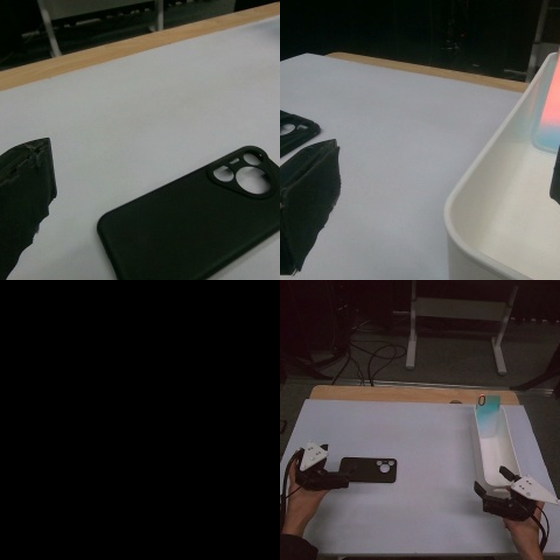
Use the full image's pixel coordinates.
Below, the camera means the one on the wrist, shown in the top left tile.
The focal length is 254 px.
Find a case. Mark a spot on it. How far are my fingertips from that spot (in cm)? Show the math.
Where the fingertips would meet: at (178, 154), depth ≈ 11.2 cm
Case: at (200, 225), depth ≈ 18.7 cm
Ahead = object depth − fingertip depth = 18.7 − 11.2 = 7.5 cm
Right of the fingertips ≈ 2.3 cm
Down from the fingertips ≈ 5.7 cm
Total distance = √(ahead² + right² + down²) = √(7.5² + 2.3² + 5.7²) = 9.7 cm
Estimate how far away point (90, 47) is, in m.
1.787
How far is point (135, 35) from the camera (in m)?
1.910
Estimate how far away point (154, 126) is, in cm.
27.8
